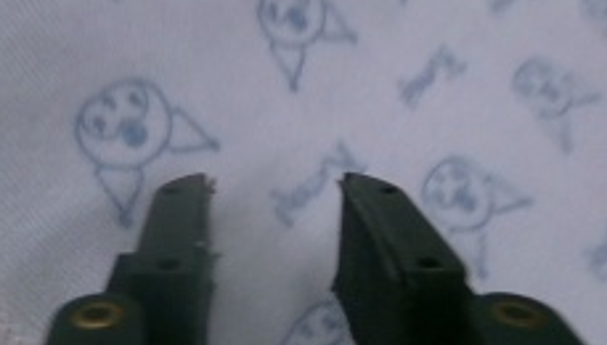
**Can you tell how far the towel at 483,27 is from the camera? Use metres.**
About 0.191m from the camera.

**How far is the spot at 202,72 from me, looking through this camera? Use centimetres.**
Somewhere near 12.2cm.

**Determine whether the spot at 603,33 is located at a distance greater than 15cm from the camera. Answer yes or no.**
Yes

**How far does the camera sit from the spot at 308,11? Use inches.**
That's 6.0in.

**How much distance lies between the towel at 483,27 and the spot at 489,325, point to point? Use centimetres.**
Somewhere around 14.1cm.

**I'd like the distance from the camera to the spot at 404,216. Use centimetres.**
About 8.9cm from the camera.

